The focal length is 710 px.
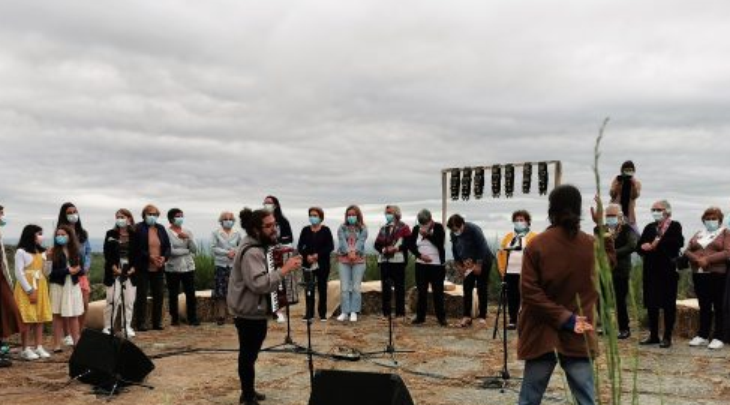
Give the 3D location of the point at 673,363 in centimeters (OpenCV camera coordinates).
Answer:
(365, 191, 818)

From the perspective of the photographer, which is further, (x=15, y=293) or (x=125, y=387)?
(x=15, y=293)

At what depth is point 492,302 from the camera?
593 inches

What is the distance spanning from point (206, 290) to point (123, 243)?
14.7 ft

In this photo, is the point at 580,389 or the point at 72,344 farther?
the point at 72,344

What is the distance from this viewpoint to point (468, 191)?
14.8m

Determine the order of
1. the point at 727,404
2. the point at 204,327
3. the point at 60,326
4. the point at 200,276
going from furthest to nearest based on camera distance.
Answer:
the point at 200,276
the point at 204,327
the point at 60,326
the point at 727,404

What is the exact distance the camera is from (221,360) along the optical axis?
8.99 meters

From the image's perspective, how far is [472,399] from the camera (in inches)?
264

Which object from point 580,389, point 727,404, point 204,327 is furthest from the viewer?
point 204,327

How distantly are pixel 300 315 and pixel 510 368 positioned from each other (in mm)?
5902

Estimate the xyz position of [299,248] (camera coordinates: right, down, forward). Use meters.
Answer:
(-1.07, 0.75, 11.62)

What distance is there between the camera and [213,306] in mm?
12588

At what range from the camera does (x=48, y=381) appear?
7.87 m

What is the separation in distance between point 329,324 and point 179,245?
2.74m

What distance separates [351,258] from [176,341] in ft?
9.96

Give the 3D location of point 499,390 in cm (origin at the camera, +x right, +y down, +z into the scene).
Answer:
(135, 188, 699)

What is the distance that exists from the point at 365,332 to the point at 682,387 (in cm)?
513

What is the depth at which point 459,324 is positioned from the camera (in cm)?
1170

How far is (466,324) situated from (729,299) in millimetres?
7180

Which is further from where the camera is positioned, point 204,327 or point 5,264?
point 204,327

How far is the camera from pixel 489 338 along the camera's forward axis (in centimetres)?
1033

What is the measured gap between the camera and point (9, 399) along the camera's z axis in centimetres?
714
